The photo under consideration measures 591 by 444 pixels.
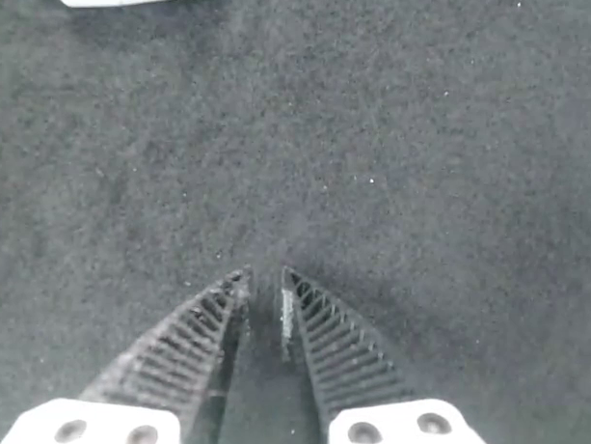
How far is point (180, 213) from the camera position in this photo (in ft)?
0.448

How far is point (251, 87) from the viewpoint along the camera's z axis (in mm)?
142

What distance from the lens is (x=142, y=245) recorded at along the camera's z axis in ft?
0.441

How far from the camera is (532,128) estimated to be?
15.1 centimetres

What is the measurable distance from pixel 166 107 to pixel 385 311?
0.095 meters

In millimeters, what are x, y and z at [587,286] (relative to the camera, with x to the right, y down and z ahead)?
(98, 21, 149)

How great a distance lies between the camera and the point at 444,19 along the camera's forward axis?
0.151m

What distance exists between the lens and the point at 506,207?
5.83 inches

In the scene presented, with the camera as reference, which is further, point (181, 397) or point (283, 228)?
point (283, 228)

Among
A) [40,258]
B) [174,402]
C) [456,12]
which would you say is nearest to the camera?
[174,402]

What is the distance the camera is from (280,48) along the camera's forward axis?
0.473 ft

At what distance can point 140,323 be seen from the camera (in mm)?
133

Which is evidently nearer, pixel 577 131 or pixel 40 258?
pixel 40 258

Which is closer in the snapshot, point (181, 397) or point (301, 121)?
point (181, 397)

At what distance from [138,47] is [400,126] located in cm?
8.9

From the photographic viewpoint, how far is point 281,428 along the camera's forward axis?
0.135 m

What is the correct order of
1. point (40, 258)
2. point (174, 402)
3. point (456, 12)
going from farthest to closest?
point (456, 12) > point (40, 258) > point (174, 402)

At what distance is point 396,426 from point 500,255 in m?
0.090

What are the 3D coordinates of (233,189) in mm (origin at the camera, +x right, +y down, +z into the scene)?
(-20, -10, 139)

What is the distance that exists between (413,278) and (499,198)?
4.0cm

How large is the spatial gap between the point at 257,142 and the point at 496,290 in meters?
0.092

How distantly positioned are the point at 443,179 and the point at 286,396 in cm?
8.6

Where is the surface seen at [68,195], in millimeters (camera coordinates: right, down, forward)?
(-69, -8, 133)
